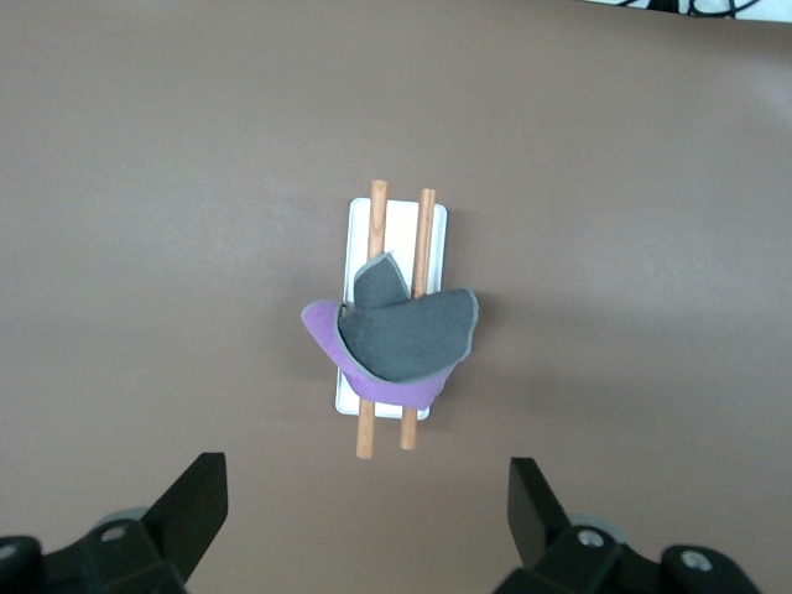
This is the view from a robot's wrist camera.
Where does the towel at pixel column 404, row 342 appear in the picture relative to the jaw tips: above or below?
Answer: In the picture, the towel at pixel column 404, row 342 is above the jaw tips.
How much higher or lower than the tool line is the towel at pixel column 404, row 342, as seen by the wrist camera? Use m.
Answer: Offset is 0.006m up.
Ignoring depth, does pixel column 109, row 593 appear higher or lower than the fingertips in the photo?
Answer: In the photo, pixel column 109, row 593 appears lower than the fingertips.
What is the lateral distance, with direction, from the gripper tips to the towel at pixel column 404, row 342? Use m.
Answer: From here, 0.013m to the right.
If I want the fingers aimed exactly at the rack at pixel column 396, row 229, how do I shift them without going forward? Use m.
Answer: The offset is 0.006m to the right and 0.110m up.
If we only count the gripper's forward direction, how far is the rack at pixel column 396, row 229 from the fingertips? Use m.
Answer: Around 0.378m forward.
